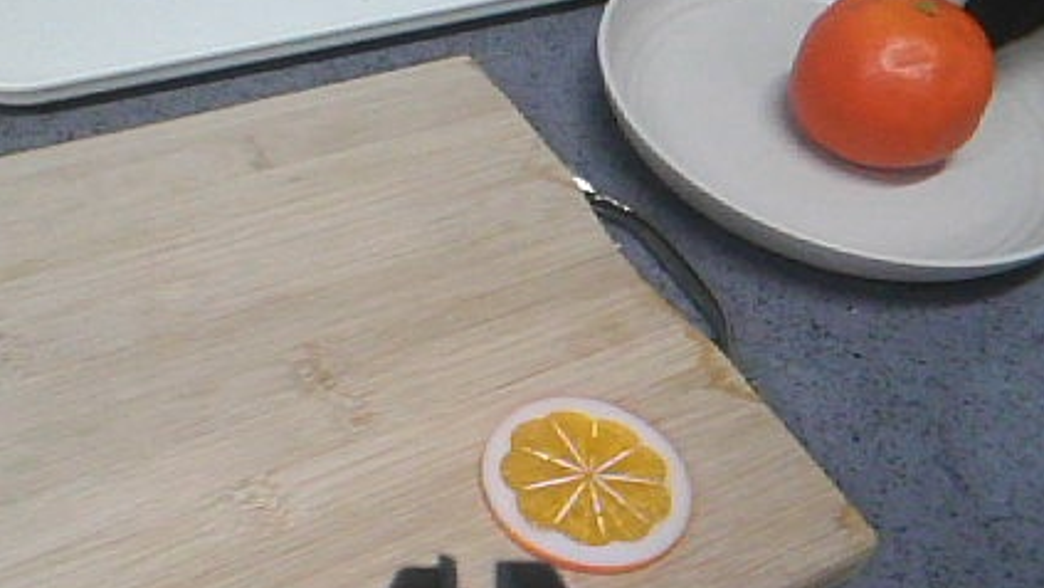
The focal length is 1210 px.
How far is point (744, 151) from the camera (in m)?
0.465
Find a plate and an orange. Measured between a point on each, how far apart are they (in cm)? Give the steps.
Plate: at (704, 28), depth ≈ 50.7 cm
Orange: at (892, 77), depth ≈ 42.9 cm
Gap in the image plane ≈ 6.4 cm
Depth gap = 50.7 - 42.9 = 7.8 cm
Distance = √(gap in the image plane² + depth gap²) = √(6.4² + 7.8²) = 10.1 cm
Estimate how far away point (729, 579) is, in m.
0.319
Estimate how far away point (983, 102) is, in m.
0.440
